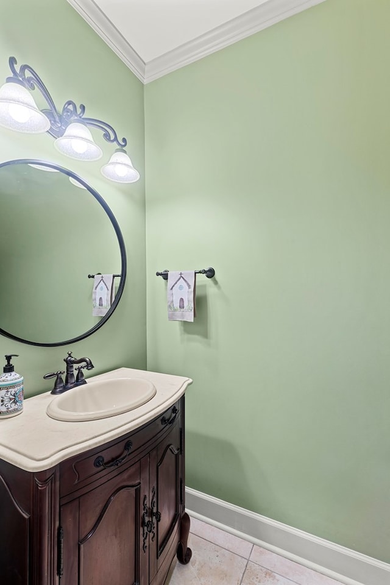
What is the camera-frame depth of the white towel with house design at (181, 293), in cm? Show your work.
Edges: (181, 271), (180, 321)
True size across the line of sight ≈ 29.1 cm
Size in the image = √((181 - 180)² + (321 - 271)²) = 50 px
Focal length ≈ 270 px
Depth = focal length · true size / size in the image = 270 · 29.1 / 50 = 157.1 cm
